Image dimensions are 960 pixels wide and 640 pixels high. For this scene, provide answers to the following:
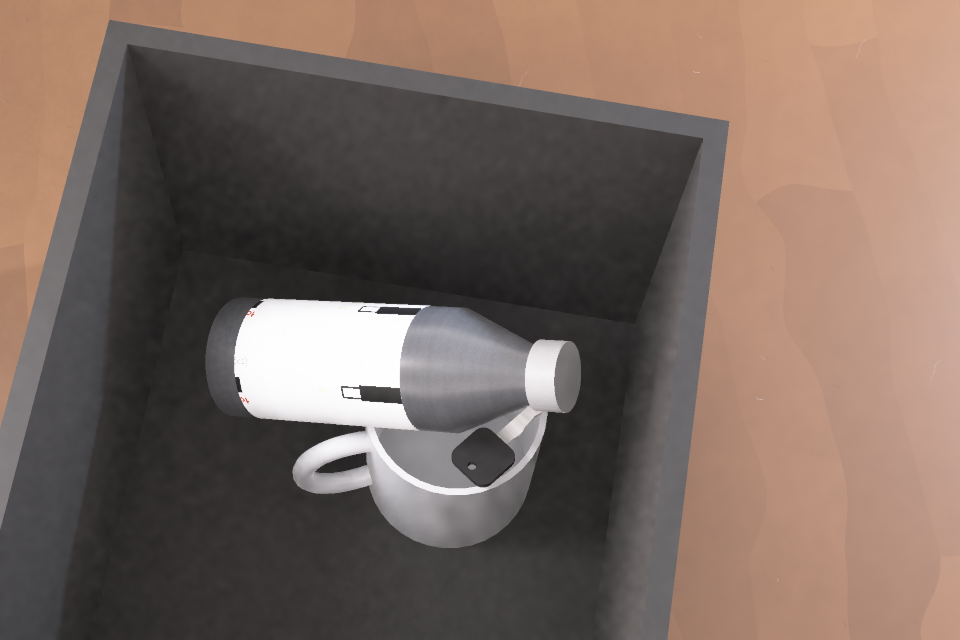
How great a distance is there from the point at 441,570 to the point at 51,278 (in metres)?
0.28

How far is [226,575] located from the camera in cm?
87.7

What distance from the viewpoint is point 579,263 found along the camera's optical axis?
0.87 m

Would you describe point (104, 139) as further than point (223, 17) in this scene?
No

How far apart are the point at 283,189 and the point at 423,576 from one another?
0.666 ft

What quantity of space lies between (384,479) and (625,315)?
0.17 metres

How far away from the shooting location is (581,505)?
899 millimetres

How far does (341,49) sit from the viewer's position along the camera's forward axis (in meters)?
0.99

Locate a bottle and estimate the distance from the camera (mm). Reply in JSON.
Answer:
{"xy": [381, 365], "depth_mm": 748}

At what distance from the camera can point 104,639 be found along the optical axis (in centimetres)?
86.4

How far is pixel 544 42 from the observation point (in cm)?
99.6

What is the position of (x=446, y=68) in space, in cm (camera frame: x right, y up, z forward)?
(-1.9, 13.9, 98.8)

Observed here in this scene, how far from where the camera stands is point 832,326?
3.097 ft

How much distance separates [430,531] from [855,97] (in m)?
0.35

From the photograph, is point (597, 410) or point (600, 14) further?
point (600, 14)

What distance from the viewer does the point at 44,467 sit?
71.3 centimetres

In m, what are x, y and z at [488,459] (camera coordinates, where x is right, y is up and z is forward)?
(0.004, -0.062, 0.794)

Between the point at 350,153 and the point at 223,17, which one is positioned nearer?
the point at 350,153
